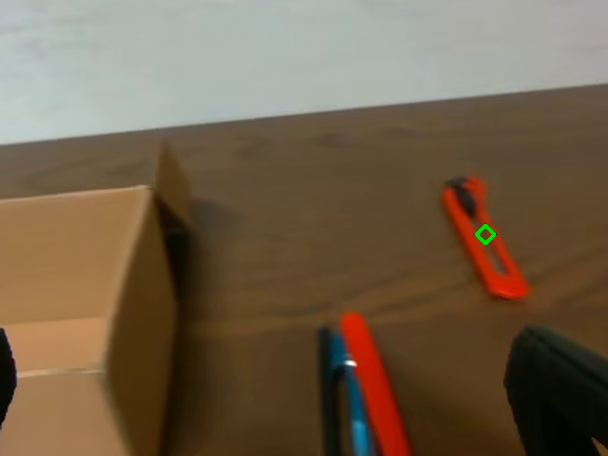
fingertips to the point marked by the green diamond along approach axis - 254 millimeters
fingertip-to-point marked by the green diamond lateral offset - 176 millimeters to the right
